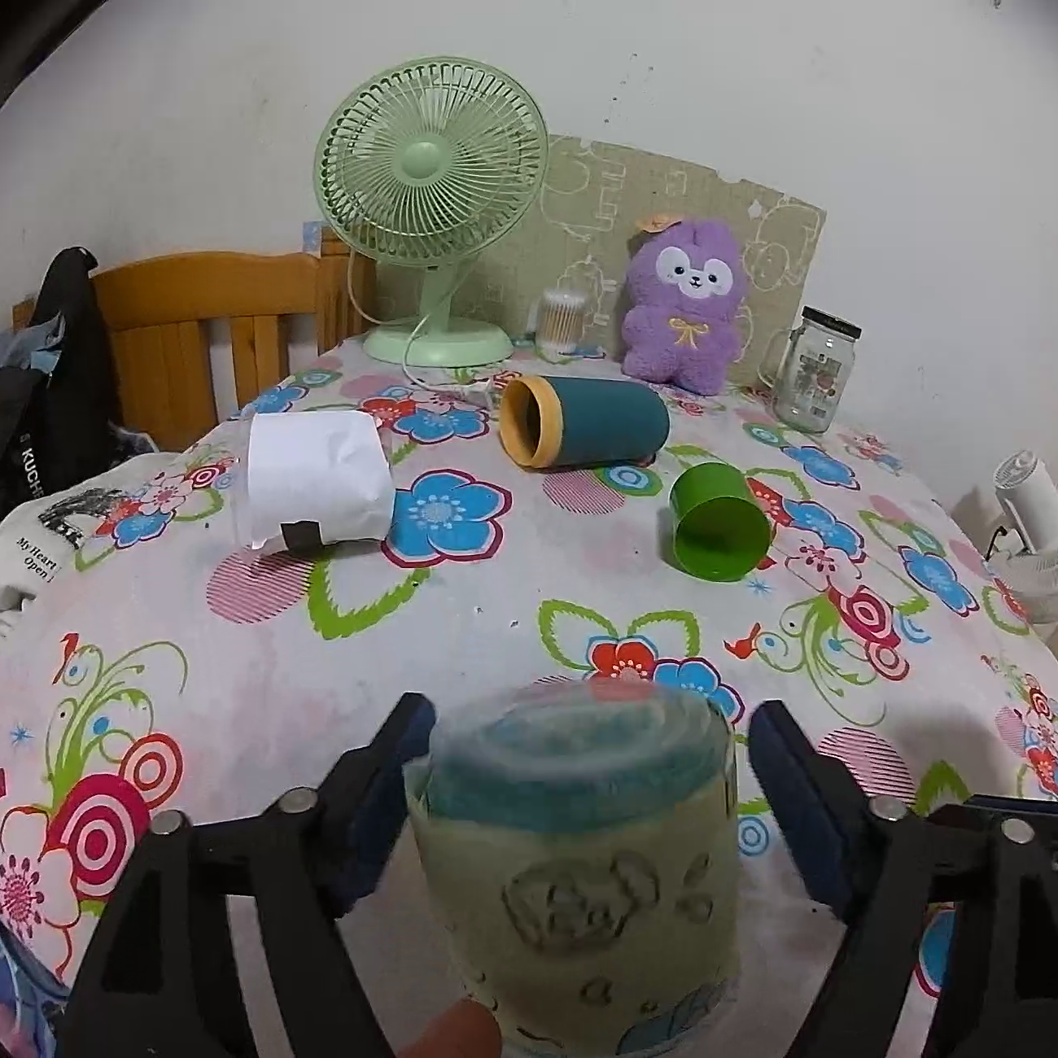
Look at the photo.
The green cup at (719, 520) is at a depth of 26.8 cm.
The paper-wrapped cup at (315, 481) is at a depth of 18.9 cm.
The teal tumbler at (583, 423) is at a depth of 30.7 cm.
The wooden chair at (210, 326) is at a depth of 54.6 cm.
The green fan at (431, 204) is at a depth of 33.6 cm.
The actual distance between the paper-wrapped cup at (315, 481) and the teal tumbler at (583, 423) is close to 17.2 cm.
